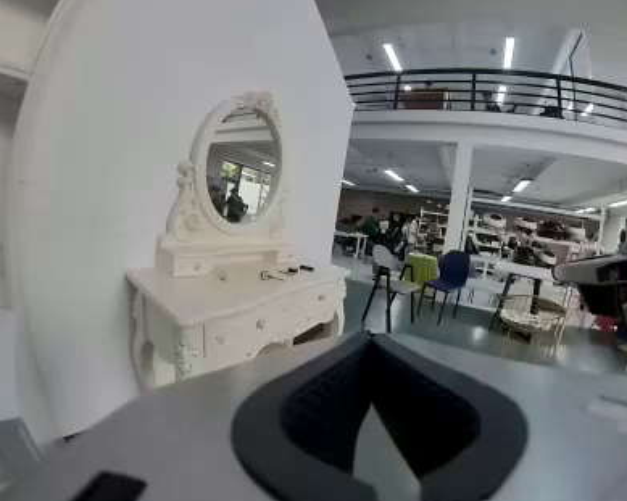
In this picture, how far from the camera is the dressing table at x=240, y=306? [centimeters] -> 78.5 cm
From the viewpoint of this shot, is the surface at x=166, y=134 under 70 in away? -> Yes
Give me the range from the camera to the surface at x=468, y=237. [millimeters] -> 3107 mm
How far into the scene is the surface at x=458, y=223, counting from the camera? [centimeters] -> 295.8 cm
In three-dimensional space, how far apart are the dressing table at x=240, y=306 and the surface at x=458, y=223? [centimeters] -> 315.3 cm
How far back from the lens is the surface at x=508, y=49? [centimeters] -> 280.7 cm
